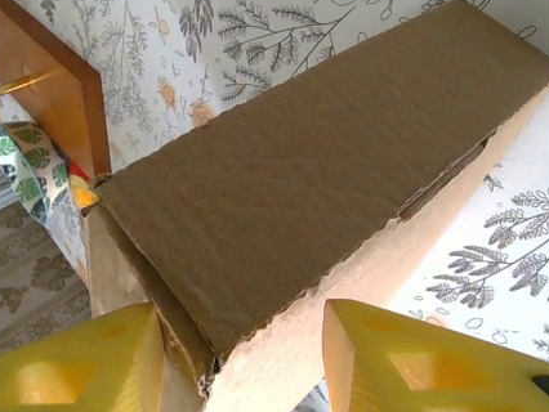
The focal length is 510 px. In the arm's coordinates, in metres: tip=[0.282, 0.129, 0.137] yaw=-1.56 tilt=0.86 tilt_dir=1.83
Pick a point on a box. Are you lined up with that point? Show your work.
Box: pixel (326, 175)
Where the gripper would land if lowered vertically: (246, 326)
Gap right in the image ≈ -0.007 m, after correcting for the viewing angle (in raw pixels, the point is right of the landing spot)
Gap up in the image ≈ 0.016 m
Image right, in the arm's axes = (cos(yaw), sin(yaw)) = (cos(-1.56), sin(-1.56)) = (0.011, -1.000)
Image up, in the arm's axes = (-sin(yaw), cos(yaw)) = (1.000, 0.011)
Move = gap right × image right + gap up × image up = -0.007 × (0.011, -1.000) + 0.016 × (1.000, 0.011) = (0.016, 0.007) m
New position = tip + move = (0.282, 0.129) + (0.016, 0.007) = (0.298, 0.136) m
Distance to move = √(0.016² + 0.007²) = 0.017 m
Lined up (within 0.02 m)? 0.017 < 0.02, so yes
